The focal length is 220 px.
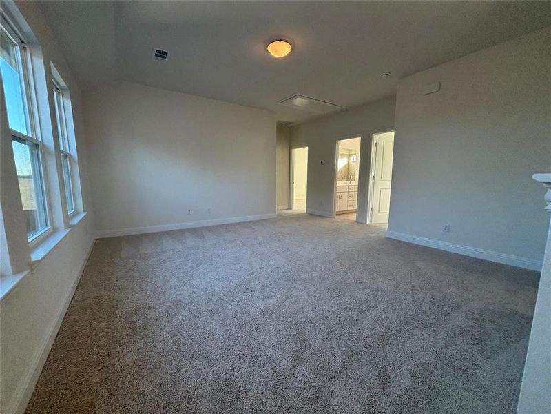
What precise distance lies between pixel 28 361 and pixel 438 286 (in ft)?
10.5

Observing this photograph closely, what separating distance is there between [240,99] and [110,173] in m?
2.87

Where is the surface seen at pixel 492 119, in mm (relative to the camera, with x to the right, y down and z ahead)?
(2787, -1130, 2816)

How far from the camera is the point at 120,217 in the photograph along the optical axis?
4.02m

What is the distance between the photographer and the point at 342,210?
6.46m

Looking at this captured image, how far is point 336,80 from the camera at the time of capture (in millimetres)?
3654

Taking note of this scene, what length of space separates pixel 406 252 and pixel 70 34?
4893 mm

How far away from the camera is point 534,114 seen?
8.30 ft

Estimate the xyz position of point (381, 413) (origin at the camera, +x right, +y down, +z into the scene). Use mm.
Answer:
(504, 984, 1044)

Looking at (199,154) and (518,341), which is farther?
(199,154)

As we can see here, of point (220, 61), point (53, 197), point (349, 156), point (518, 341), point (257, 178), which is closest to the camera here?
point (518, 341)

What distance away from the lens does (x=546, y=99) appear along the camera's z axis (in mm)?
2449

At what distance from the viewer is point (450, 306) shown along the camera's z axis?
193cm

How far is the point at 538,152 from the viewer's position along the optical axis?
2533 mm

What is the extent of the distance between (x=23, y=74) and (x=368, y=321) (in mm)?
3465

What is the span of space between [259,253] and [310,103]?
348cm

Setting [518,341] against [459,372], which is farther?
[518,341]

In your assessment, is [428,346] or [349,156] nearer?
[428,346]

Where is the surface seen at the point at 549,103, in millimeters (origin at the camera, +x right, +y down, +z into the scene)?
(3047, -1151, 2430)

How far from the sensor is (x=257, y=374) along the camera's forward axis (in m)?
1.25

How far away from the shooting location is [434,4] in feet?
6.68

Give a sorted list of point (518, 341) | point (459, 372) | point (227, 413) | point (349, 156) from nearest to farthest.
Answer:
point (227, 413) < point (459, 372) < point (518, 341) < point (349, 156)

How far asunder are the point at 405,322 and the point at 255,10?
3061mm
